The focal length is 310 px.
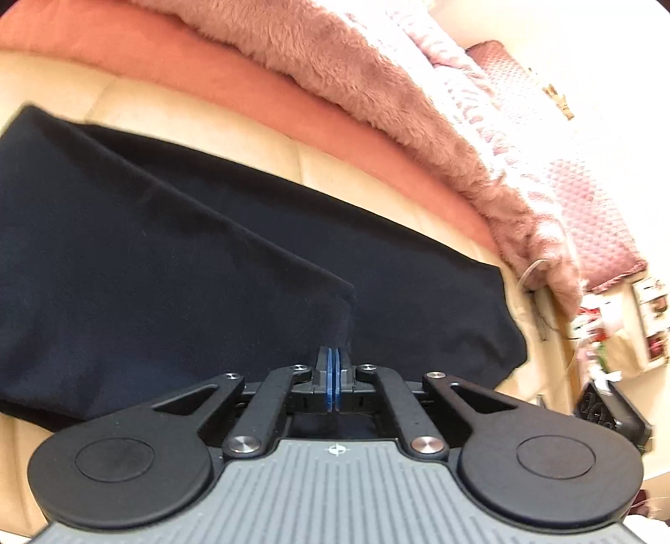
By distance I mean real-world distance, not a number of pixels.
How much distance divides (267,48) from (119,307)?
11.15 inches

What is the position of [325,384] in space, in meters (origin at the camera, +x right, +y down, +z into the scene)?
(-0.003, 0.037, 0.105)

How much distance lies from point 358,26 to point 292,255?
11.85 inches

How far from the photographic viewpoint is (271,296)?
0.186 m

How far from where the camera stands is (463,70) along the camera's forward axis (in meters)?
1.027

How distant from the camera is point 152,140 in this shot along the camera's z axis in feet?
0.530

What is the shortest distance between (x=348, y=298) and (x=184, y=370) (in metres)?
0.137

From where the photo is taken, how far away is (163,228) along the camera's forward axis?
0.152 metres

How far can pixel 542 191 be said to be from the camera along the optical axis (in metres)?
0.659

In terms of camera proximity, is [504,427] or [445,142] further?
[445,142]

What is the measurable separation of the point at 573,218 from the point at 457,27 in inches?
63.97

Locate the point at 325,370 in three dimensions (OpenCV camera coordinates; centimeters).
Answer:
(-0.3, 3.4, 11.3)

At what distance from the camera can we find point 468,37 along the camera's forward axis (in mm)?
1662

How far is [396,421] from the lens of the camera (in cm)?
6.9

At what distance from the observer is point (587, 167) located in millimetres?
1171

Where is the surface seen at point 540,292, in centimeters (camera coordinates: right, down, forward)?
(60.8, 3.6, 77.3)

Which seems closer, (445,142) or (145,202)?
(145,202)

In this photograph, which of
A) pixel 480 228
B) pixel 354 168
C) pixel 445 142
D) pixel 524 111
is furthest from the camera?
pixel 524 111

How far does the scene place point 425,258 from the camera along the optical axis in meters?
0.366

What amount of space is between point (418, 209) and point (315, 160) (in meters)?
0.190

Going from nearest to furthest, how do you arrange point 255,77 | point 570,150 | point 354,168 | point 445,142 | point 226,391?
point 226,391, point 255,77, point 354,168, point 445,142, point 570,150

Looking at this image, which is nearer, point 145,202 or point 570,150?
point 145,202

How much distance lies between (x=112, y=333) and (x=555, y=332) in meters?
0.991
